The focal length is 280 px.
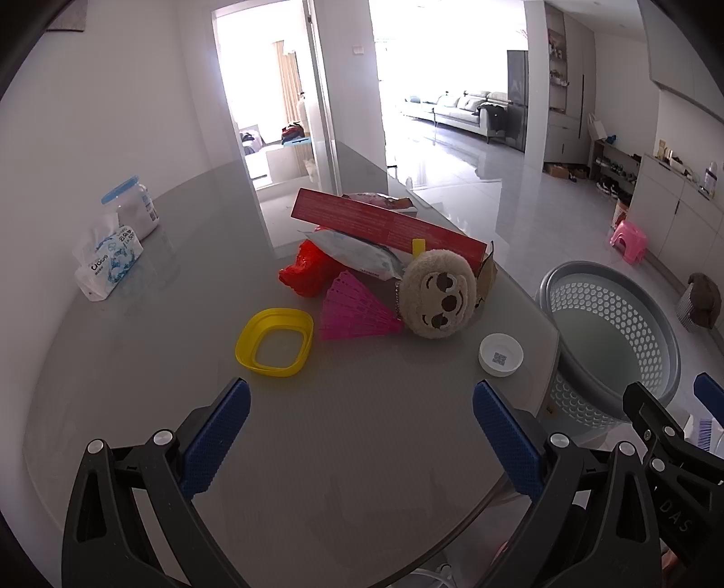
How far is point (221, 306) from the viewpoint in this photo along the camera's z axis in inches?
12.36

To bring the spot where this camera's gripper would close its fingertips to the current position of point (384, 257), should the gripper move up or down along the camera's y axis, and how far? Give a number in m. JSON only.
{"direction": "up", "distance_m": 0.077}

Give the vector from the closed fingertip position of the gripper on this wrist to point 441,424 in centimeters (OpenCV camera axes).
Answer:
(6.1, 5.8, 6.1)

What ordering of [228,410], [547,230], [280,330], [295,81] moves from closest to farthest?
[228,410] → [280,330] → [547,230] → [295,81]

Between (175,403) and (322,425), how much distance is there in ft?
0.518

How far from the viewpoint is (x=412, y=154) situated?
321.4 cm

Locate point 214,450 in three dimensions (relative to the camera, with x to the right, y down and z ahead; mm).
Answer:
(-50, 50, 74)

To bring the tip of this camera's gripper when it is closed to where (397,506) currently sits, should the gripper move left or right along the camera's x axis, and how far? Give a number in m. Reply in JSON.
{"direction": "right", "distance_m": 0.024}

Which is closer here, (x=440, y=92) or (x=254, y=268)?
(x=254, y=268)

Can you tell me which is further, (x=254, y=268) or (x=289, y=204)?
(x=289, y=204)

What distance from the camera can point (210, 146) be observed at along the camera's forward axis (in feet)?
5.610

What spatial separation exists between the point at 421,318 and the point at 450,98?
19.752 feet

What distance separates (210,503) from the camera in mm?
151

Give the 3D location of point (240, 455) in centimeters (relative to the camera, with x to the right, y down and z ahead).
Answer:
(-9.9, 12.3, 18.4)

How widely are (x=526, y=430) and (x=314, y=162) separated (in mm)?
823

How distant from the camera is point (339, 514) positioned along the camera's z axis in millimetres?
150

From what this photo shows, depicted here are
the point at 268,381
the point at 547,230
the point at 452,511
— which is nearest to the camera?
the point at 452,511

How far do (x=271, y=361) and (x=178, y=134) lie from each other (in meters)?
2.181

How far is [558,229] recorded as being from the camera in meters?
1.722

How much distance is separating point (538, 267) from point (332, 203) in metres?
1.606

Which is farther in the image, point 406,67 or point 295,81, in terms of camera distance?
point 406,67

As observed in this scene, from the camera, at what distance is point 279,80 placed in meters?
3.430

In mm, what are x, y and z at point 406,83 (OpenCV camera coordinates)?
(933, -4725, 4562)

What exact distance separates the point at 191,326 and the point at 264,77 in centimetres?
507.4

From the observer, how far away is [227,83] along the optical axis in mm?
1455

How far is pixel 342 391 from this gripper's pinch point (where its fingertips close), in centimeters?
10.1

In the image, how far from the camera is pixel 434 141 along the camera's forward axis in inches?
144.72
